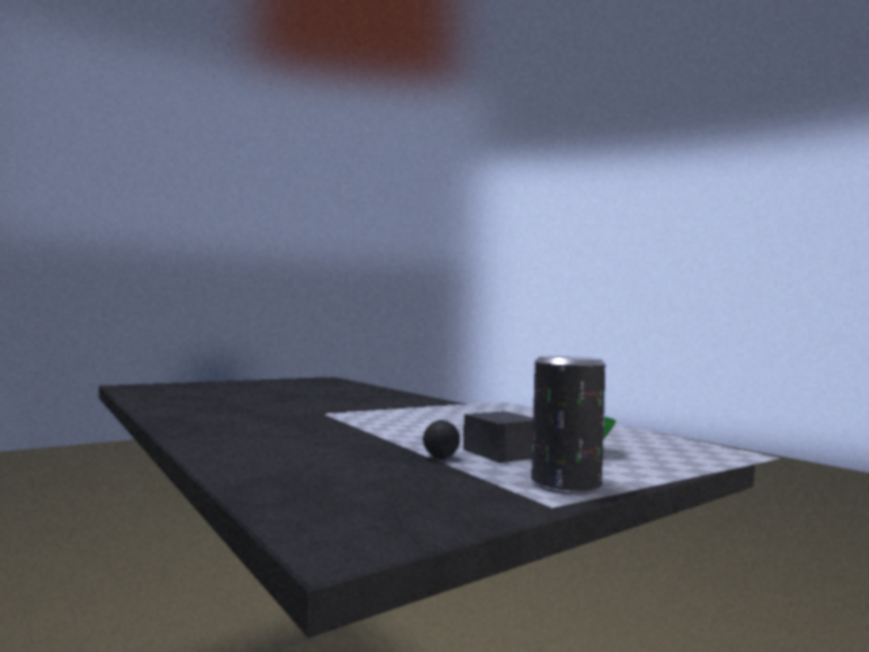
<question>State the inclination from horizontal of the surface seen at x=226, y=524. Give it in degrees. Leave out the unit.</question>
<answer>90</answer>
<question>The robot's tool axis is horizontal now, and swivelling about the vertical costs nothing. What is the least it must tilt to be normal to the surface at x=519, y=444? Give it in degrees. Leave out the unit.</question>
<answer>0</answer>
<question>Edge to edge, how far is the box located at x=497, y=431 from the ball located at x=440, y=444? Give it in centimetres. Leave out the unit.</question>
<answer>2.4</answer>
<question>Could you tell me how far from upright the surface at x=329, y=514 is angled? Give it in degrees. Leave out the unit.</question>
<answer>90</answer>
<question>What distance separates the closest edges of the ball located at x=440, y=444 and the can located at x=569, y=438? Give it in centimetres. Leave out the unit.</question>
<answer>9.6</answer>
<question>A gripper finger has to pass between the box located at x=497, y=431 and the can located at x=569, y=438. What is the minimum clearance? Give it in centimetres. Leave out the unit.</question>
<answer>6.1</answer>
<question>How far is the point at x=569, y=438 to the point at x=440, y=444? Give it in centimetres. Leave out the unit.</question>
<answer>15.8</answer>
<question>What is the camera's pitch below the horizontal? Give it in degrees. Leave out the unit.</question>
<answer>0</answer>
